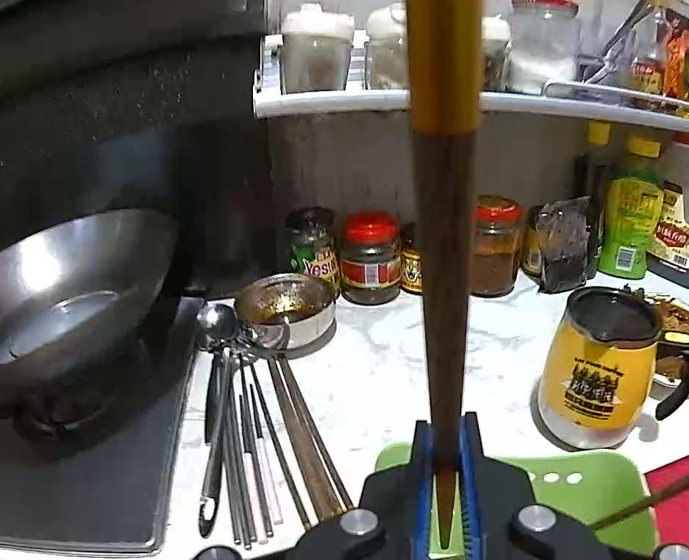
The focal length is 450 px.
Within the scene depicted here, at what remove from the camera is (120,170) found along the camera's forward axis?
56.0 cm

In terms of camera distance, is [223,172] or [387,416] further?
[223,172]

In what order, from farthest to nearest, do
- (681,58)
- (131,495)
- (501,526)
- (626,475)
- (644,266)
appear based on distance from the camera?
(644,266) → (681,58) → (131,495) → (626,475) → (501,526)

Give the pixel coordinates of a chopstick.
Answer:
(445, 241)

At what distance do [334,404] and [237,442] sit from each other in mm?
108

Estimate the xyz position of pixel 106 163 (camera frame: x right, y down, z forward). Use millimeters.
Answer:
(-334, -163, 553)

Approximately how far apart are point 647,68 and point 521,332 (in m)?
0.42

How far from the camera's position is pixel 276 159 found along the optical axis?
1.950 feet

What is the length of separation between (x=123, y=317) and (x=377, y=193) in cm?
38.2

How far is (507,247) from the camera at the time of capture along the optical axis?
594 mm

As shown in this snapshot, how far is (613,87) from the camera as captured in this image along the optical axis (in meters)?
0.46

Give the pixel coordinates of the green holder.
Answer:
(596, 484)

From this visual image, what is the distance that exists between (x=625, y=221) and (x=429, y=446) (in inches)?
26.56

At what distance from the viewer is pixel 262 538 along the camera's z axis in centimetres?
31.2

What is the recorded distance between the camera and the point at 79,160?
1.783 ft

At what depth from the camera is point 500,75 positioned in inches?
18.78

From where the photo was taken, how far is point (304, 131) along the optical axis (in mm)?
583

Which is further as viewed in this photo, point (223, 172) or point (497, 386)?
point (223, 172)

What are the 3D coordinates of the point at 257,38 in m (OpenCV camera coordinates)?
(-0.122, -0.302, 0.509)
